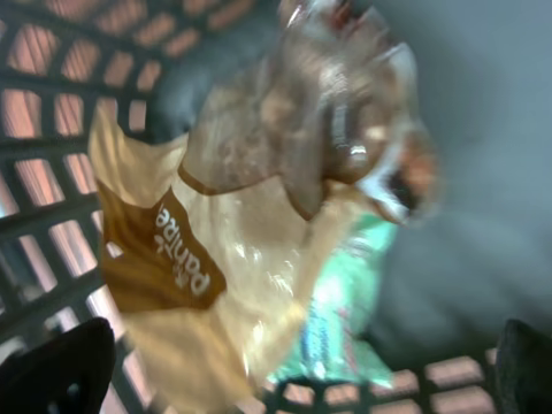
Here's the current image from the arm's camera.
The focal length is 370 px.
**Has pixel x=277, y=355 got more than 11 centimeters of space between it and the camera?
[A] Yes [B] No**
A

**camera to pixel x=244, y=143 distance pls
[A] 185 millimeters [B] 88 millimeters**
A

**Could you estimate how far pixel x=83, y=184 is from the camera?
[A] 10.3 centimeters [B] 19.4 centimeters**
B

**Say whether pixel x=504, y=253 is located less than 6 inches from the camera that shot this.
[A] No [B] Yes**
A

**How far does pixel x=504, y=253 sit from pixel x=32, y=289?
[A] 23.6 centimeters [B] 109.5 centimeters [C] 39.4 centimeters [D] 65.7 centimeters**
A

